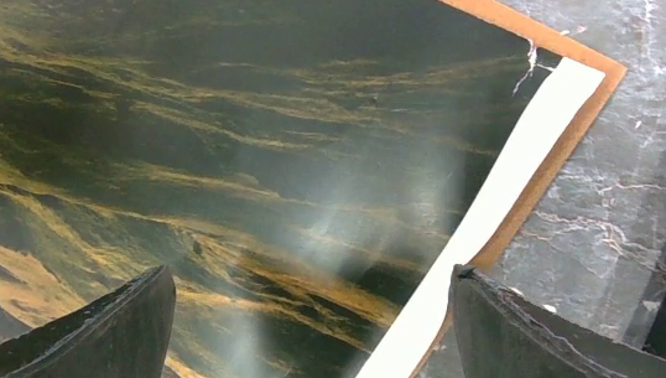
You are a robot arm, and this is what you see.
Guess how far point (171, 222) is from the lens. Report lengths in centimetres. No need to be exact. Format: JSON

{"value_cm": 19}

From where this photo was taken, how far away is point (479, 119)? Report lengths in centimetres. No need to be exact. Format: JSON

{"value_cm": 17}

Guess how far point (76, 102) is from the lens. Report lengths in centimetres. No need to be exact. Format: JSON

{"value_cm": 20}

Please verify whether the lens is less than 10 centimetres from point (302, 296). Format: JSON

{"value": false}

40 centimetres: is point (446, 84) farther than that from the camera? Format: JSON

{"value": false}

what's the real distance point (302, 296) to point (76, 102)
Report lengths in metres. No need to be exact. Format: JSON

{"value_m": 0.12}

